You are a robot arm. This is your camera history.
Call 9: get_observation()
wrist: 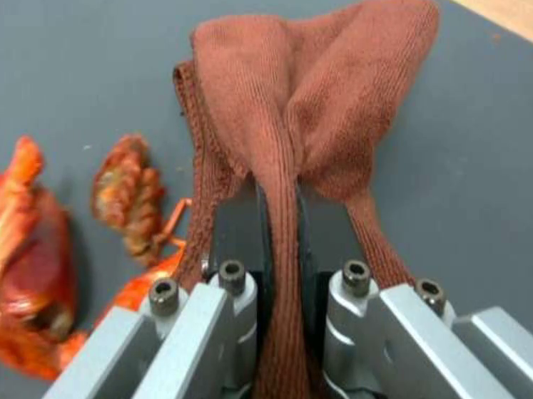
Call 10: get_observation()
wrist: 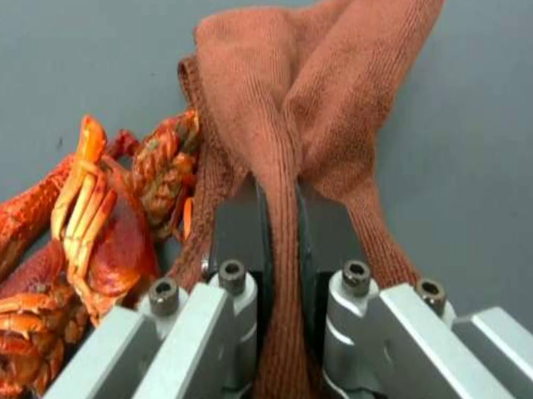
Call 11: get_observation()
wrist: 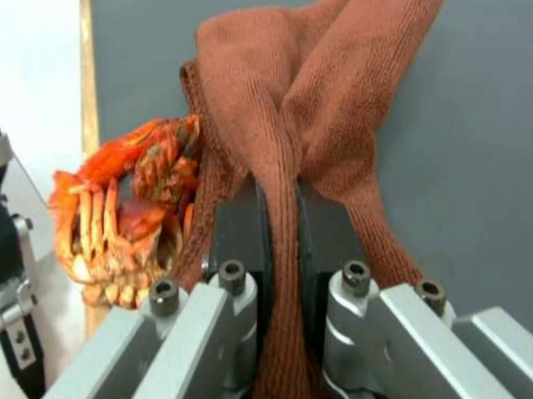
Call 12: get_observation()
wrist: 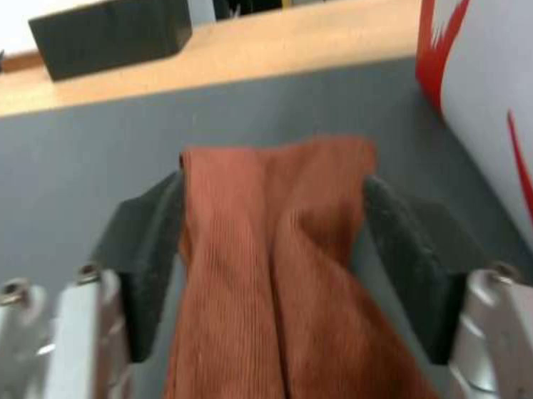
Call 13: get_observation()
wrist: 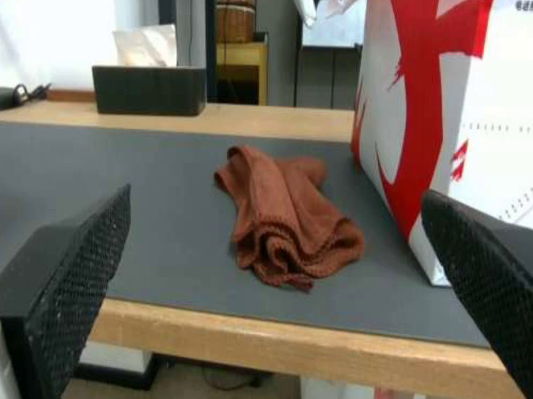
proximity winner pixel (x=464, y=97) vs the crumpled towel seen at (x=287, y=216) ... Pixel (x=464, y=97)
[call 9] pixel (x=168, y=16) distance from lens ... 239 mm
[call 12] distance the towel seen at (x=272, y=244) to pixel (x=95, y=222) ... 161 mm
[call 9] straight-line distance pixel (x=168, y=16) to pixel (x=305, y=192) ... 174 mm
